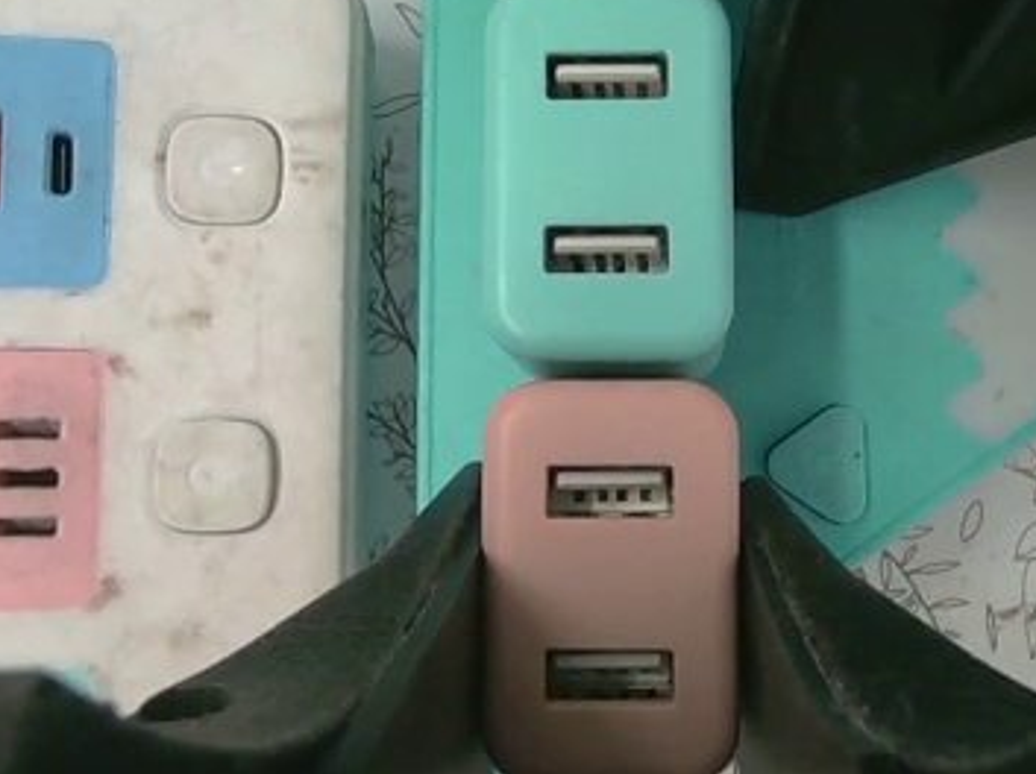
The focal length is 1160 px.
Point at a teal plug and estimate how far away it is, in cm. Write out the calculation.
Location: (606, 68)
Edge pixels: (485, 177), (729, 177)
Size in the image = 729 - 485 = 244 px
True size ≈ 2.5 cm
Depth = focal length * true size / size in the image = 1160 * 2.5 / 244 = 11.9 cm
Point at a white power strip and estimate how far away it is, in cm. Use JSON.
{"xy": [45, 435], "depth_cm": 15.1}
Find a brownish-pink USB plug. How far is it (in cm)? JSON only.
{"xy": [611, 473], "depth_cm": 11.7}
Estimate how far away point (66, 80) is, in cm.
15.4
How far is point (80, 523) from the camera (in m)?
0.150
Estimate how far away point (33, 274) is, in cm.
15.2
